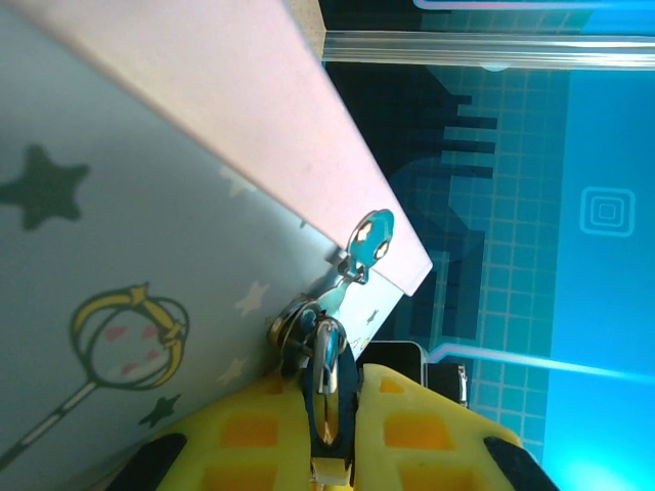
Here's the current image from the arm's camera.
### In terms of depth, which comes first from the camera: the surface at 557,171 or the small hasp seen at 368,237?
The small hasp seen at 368,237.

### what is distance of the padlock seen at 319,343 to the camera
76 millimetres.

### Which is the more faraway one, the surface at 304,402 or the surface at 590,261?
The surface at 590,261.

